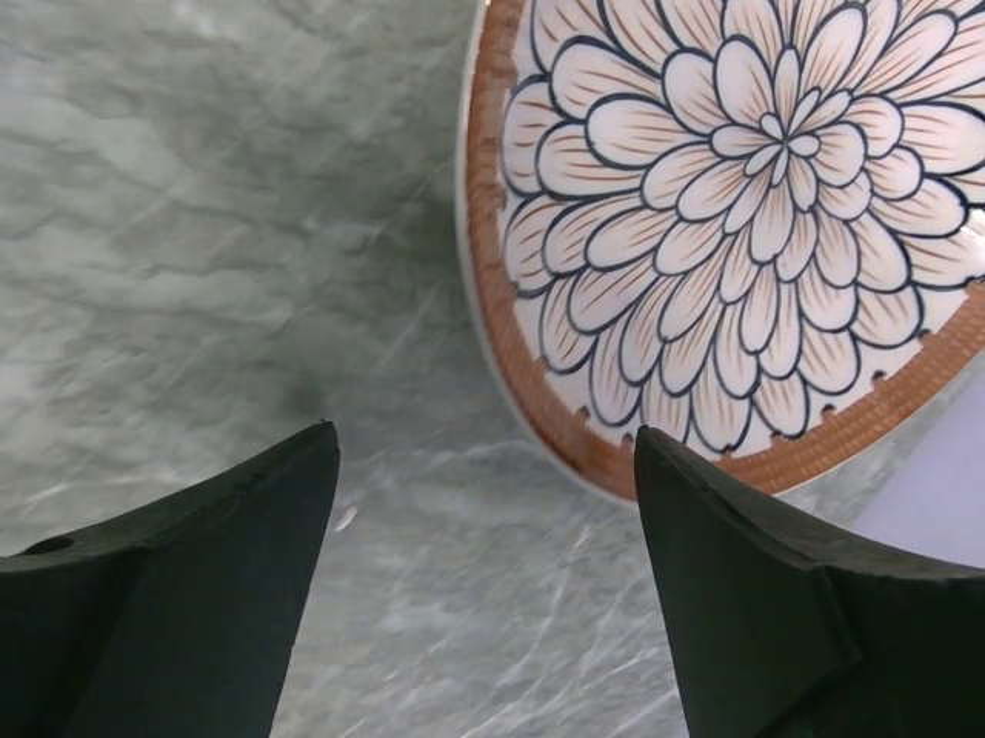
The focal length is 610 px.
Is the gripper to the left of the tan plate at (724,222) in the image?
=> Yes
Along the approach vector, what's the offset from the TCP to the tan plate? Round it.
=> 6 cm
